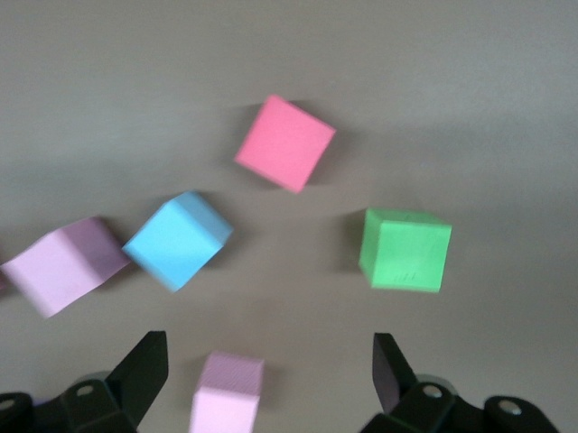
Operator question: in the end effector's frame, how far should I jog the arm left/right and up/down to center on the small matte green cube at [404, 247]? Right by 10.7cm, then up by 2.6cm.
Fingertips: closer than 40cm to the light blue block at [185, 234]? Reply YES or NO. YES.
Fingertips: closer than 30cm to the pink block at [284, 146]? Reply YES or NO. YES.
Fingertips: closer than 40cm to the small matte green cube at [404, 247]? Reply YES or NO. YES.
